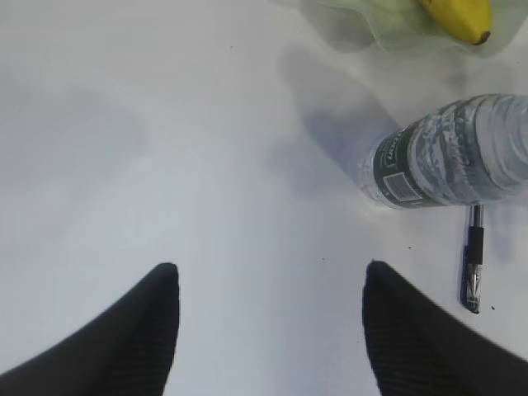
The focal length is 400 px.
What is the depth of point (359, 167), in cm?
32.7
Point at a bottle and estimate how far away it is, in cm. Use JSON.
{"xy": [445, 161], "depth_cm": 21.8}
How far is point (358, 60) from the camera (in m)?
0.336
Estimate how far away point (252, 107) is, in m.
0.320
